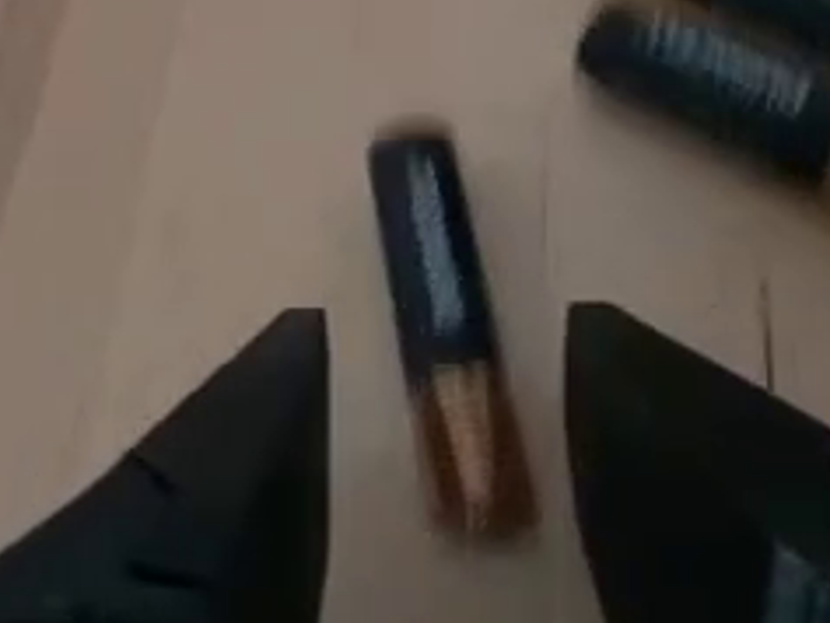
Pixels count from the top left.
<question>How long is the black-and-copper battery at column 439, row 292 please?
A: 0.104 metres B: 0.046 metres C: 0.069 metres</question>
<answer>B</answer>
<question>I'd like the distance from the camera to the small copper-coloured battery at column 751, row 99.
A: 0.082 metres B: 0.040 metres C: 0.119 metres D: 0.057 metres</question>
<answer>C</answer>
